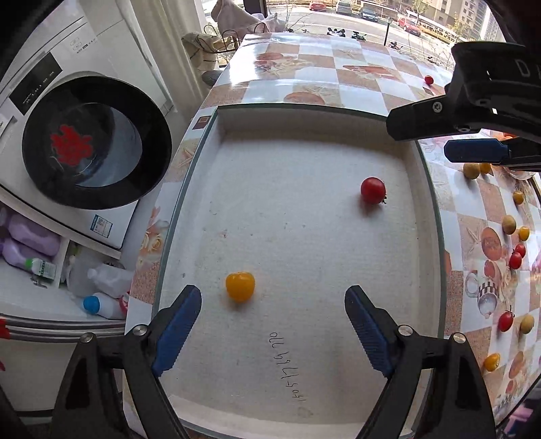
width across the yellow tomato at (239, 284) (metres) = 0.020
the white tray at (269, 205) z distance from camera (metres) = 0.177
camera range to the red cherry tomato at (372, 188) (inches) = 6.1
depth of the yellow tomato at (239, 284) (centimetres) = 14.0
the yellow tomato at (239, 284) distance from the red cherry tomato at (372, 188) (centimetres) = 12.8
